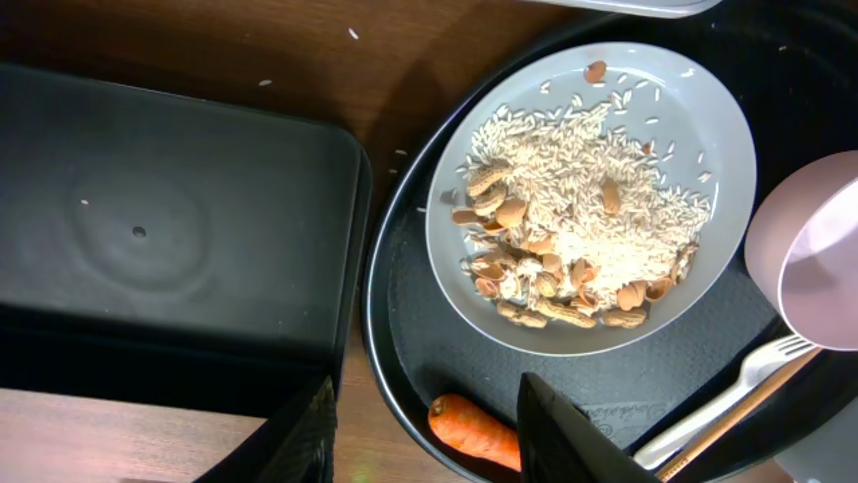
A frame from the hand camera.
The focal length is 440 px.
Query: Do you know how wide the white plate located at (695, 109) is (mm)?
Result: 185 mm.
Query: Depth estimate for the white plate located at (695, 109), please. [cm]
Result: 23.4 cm.
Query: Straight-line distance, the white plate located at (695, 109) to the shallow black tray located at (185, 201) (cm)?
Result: 29.4 cm.
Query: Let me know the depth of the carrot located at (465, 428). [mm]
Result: 296 mm.
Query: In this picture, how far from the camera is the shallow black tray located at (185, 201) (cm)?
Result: 25.7 cm.
